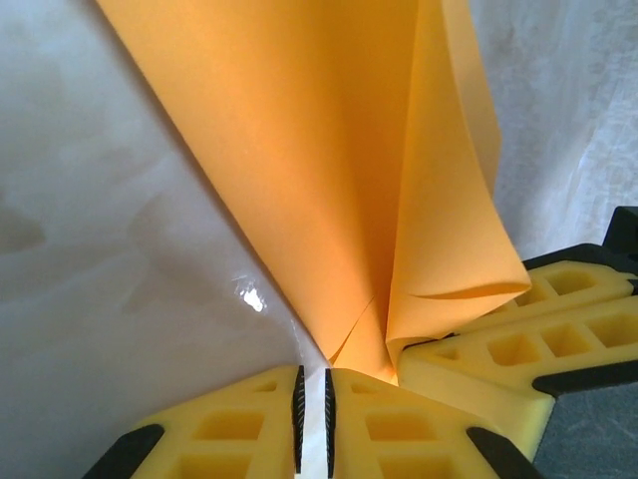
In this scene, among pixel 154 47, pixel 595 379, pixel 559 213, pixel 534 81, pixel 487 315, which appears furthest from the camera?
pixel 559 213

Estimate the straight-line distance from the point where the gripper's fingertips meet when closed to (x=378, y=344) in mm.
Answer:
29

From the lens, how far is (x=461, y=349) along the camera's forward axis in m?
0.103

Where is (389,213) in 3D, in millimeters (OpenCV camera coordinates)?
(20, -8, 101)

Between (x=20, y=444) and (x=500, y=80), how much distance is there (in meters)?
0.161

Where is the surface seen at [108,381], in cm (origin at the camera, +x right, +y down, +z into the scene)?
(-3.5, 2.4, 6.6)

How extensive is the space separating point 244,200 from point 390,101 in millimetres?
43

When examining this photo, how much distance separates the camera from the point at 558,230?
210 millimetres

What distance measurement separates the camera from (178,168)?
6.8cm

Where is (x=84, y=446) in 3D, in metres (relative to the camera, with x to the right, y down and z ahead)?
(-0.039, 0.034, 0.066)

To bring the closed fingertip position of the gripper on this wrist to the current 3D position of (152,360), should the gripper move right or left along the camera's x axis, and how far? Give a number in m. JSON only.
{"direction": "left", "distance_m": 0.030}

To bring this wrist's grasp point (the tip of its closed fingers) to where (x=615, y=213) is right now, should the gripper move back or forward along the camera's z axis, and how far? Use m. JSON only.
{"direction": "forward", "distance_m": 0.043}

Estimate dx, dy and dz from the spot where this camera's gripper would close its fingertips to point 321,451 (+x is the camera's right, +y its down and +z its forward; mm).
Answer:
(2, 24, 15)

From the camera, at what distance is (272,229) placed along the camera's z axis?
8.3cm

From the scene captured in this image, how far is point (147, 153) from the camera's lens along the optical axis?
0.064 metres

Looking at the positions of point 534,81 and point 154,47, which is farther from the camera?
point 534,81

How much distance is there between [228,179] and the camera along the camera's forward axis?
74 millimetres

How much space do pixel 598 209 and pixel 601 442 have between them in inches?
8.81

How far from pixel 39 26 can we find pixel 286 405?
6.9 cm

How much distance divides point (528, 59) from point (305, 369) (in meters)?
0.142

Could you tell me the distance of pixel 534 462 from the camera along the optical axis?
90mm

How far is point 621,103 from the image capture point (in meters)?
0.247

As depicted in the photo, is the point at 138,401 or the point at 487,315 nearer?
the point at 138,401

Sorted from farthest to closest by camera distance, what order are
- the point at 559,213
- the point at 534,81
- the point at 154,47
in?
the point at 559,213 → the point at 534,81 → the point at 154,47

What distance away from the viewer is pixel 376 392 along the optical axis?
76mm

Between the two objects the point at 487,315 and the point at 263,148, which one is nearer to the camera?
the point at 263,148

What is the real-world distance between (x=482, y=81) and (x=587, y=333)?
0.084 metres
